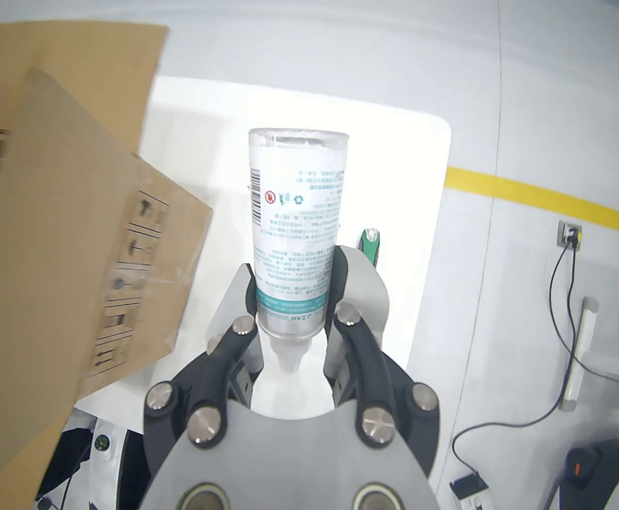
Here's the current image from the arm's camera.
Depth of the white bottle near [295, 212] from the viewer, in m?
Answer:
about 0.09 metres
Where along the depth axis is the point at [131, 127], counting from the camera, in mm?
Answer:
about 196 millimetres
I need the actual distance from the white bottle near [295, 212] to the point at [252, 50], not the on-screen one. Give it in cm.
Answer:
about 141 centimetres
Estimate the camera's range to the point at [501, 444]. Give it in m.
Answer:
about 0.84 metres
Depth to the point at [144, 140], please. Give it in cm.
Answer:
about 38 centimetres
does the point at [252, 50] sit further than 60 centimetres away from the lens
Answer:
yes
